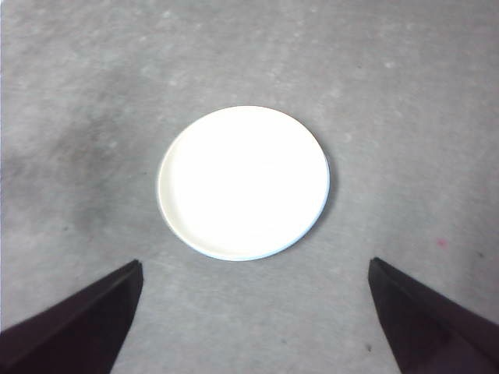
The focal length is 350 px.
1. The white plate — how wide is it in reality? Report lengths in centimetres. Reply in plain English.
Best guess: 20.6 centimeters.
